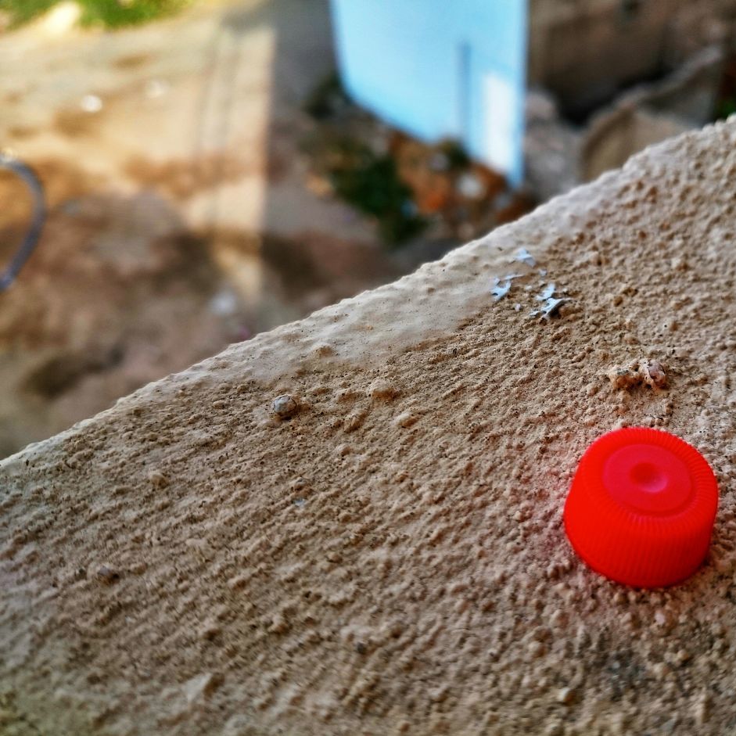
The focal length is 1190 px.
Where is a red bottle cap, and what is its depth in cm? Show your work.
Pixel: (642, 507)
Endpoints: (632, 427), (650, 587)
Apparent span = sqrt((650 - 632)^2 + (587 - 427)^2) = 161 px
Physical span: about 3.1 cm
Distance from the camera = focal length * physical span / apparent span = 1190 * 3.1 / 161 = 22.9 cm
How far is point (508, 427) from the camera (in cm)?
24.5
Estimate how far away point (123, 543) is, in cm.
23.2
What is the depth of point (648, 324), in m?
0.258
